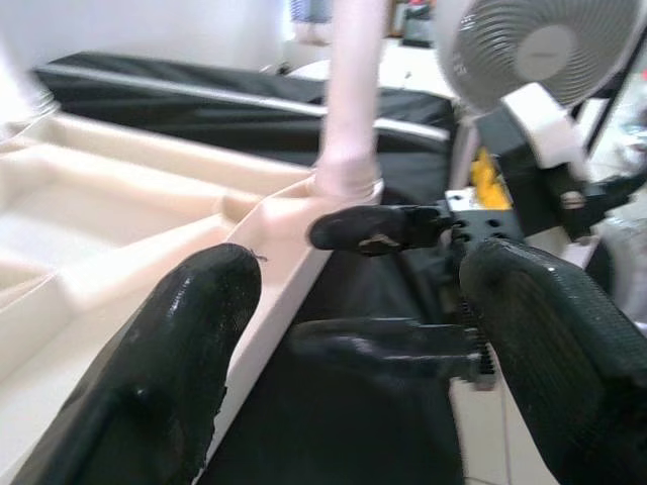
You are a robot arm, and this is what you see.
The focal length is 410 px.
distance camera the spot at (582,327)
~6.3 centimeters

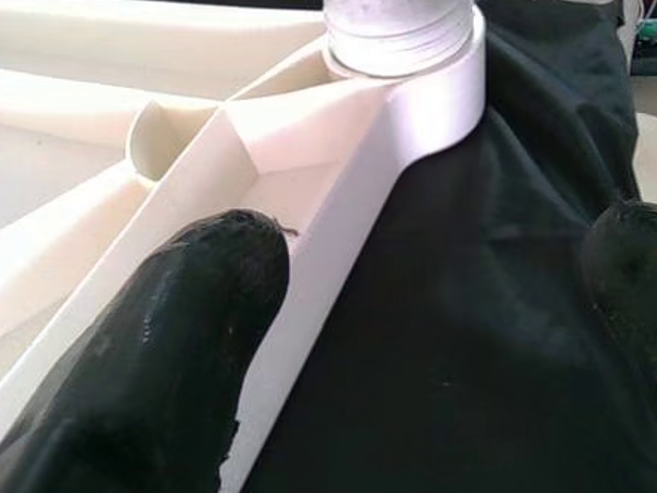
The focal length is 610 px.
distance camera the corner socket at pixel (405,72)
~19.1 centimeters

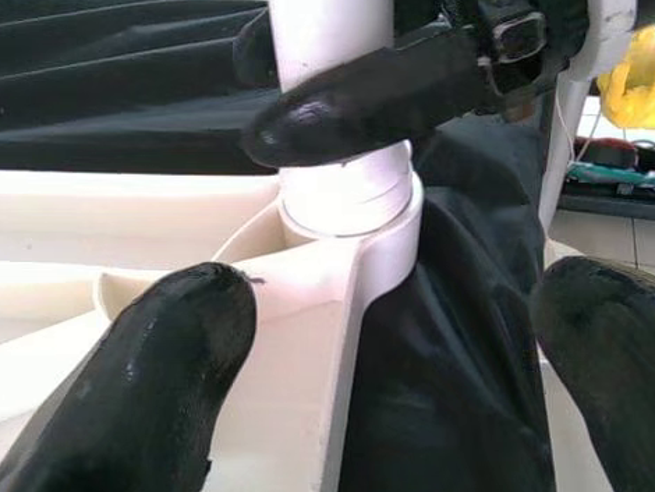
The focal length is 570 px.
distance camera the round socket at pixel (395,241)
~22.8 centimeters

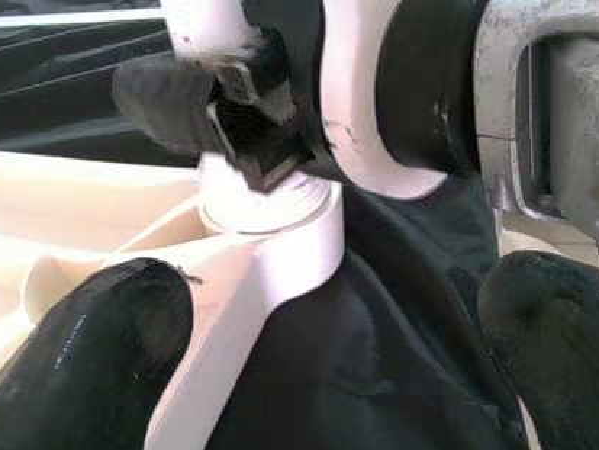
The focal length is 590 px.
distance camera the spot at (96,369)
~6.8 centimeters

